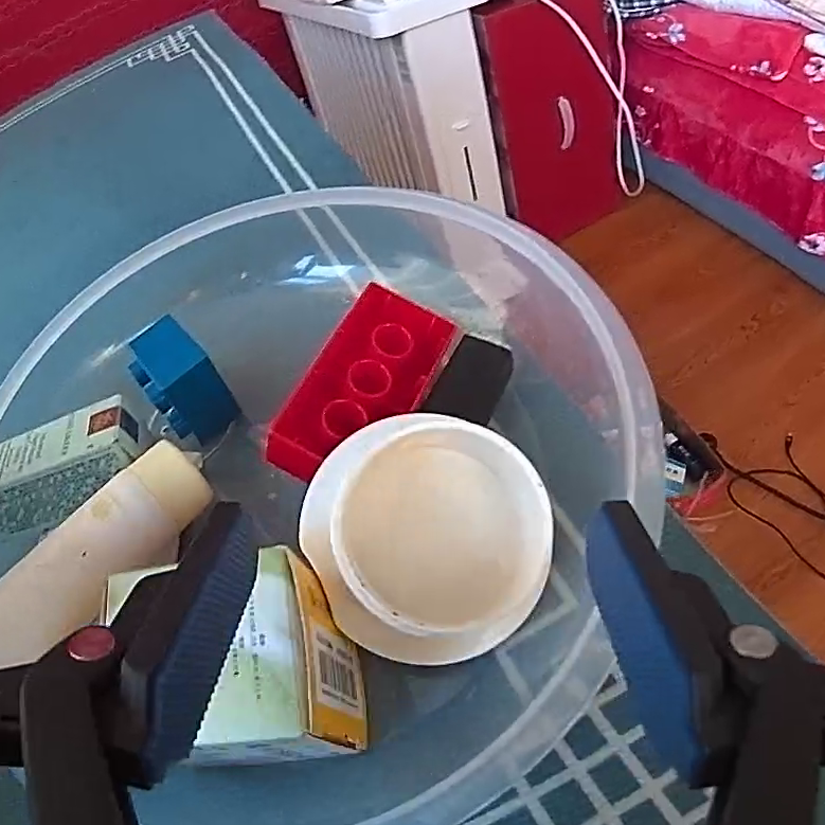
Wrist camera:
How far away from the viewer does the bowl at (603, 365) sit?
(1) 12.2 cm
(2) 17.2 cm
2

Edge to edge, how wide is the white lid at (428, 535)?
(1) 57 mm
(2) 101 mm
1

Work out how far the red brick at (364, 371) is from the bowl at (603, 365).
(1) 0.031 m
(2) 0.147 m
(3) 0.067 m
3

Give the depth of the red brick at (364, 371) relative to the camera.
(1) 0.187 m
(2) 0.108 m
1

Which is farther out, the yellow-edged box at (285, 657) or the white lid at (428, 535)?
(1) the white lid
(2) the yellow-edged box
1

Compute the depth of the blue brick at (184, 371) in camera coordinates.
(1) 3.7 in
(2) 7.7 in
2

